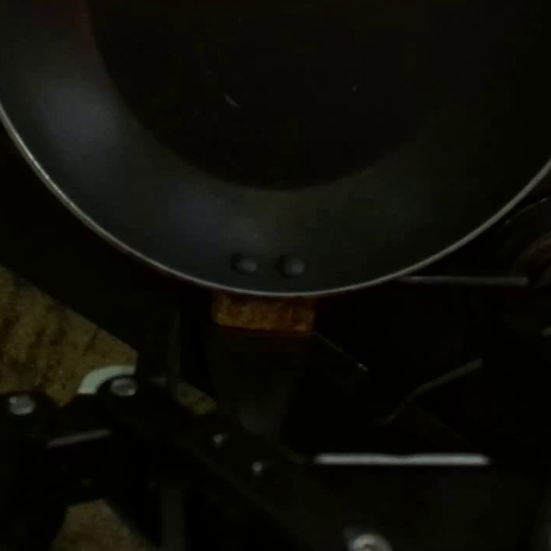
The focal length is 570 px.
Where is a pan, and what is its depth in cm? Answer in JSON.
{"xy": [289, 138], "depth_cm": 21.8}
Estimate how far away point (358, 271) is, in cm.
20.2
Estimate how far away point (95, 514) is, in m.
0.36
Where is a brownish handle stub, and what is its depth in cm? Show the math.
Location: (254, 313)
Edges: (211, 310), (314, 316)
Apparent size = √((314 - 211)² + (316 - 310)²) = 103 px
Physical size ≈ 4.0 cm
Distance from the camera = focal length · physical size / apparent size = 570 · 4.0 / 103 = 22.1 cm
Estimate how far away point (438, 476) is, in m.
0.09
